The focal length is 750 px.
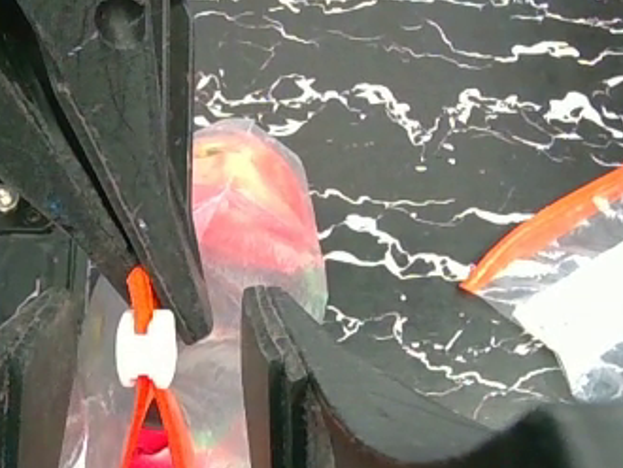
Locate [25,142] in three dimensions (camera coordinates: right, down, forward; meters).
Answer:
(-0.049, -0.016, 0.121)

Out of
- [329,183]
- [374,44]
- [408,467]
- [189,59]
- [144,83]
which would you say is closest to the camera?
[408,467]

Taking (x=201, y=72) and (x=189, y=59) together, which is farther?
(x=201, y=72)

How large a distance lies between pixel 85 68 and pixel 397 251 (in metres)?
0.414

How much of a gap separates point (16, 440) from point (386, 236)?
0.443 m

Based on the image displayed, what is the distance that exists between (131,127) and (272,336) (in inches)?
1.72

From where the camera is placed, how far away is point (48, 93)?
0.399 feet

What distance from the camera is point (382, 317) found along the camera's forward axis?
497 mm

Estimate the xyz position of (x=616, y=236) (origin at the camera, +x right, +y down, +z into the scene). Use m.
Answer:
(0.207, 0.001, 0.545)

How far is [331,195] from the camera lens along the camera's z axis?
20.65 inches

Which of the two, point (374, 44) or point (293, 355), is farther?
point (374, 44)

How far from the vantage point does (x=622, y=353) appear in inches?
20.22

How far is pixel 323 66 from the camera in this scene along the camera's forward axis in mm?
563

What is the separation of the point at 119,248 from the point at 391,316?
0.372m

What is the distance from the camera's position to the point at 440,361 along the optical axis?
0.493m

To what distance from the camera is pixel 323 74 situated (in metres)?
0.561

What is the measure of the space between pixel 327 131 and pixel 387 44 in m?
0.093

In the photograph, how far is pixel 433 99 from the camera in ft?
1.863

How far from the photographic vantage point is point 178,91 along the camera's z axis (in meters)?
0.172

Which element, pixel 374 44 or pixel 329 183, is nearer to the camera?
pixel 329 183

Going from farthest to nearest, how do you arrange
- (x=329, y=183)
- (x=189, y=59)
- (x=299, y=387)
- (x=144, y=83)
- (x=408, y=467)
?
(x=329, y=183)
(x=189, y=59)
(x=144, y=83)
(x=299, y=387)
(x=408, y=467)

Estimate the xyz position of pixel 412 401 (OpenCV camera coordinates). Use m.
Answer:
(0.012, 0.020, 0.091)

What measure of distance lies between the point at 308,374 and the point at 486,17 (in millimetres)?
560
